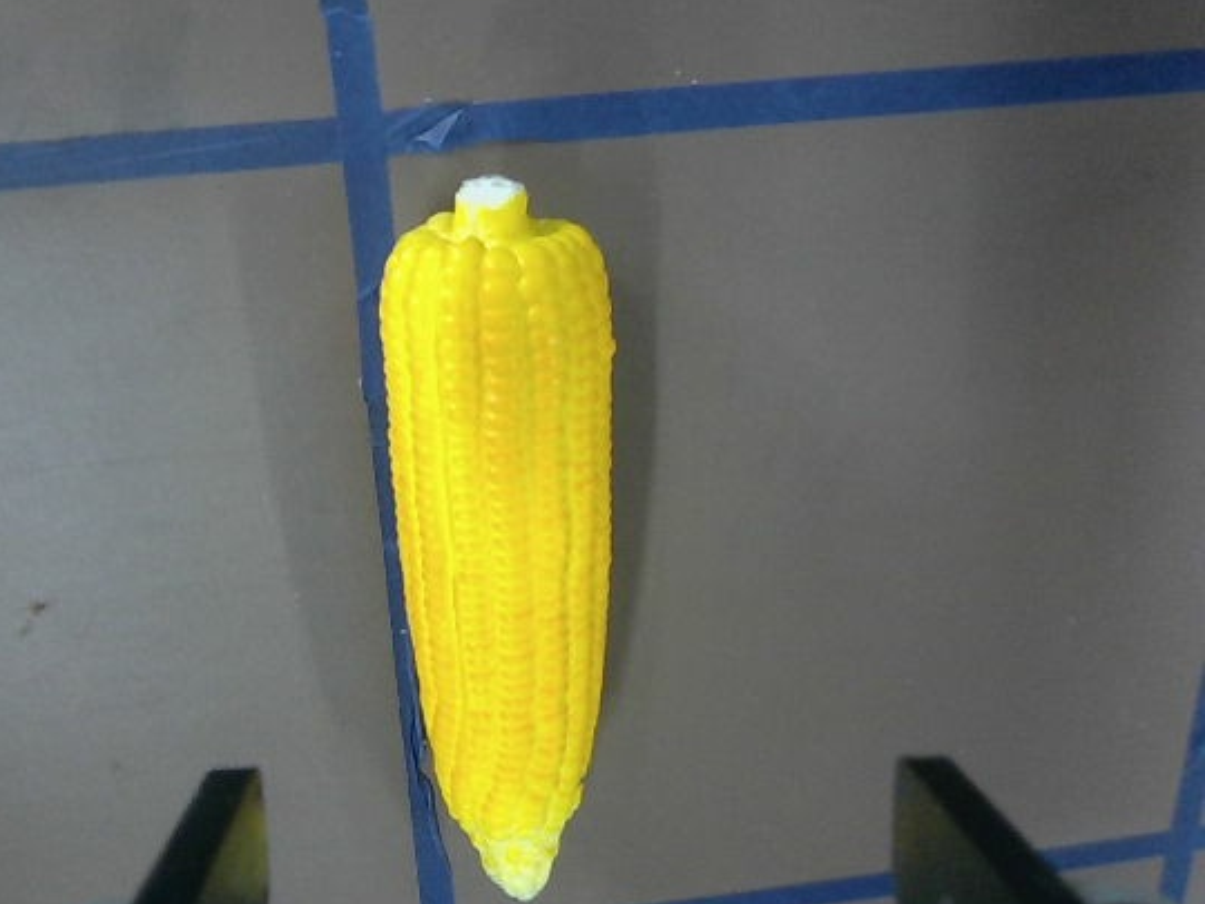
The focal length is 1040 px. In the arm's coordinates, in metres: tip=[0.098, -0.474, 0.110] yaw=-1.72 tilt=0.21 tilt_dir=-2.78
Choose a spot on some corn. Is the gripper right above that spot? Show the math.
Corn: pixel (496, 547)
Going straight down, the gripper lands at: (521, 599)
Offset right in the image ≈ -0.005 m
Offset up in the image ≈ 0.012 m
Image right, in the arm's axes = (cos(yaw), sin(yaw)) = (cos(-1.72), sin(-1.72)) = (-0.149, -0.989)
Image up, in the arm's axes = (-sin(yaw), cos(yaw)) = (0.989, -0.149)
Move = offset right × image right + offset up × image up = -0.005 × (-0.149, -0.989) + 0.012 × (0.989, -0.149) = (0.013, 0.003) m
Target = tip + move = (0.098, -0.474) + (0.013, 0.003) = (0.111, -0.471) m
Length of the move = √(0.013² + 0.003²) = 0.013 m
Lined up (within 0.02 m)? 0.013 < 0.02, so yes
